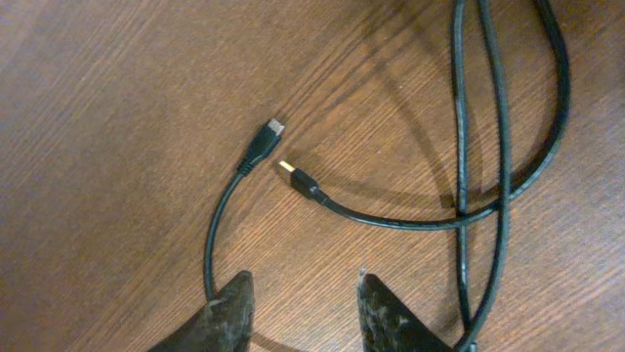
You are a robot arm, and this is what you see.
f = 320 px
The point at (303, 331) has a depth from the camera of 21.4 centimeters.
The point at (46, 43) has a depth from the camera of 28.7 centimeters.
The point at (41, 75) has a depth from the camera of 28.8 centimeters.
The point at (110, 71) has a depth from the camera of 26.5 centimeters.
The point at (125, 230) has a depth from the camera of 25.8 centimeters.
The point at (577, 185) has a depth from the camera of 17.2 centimeters.
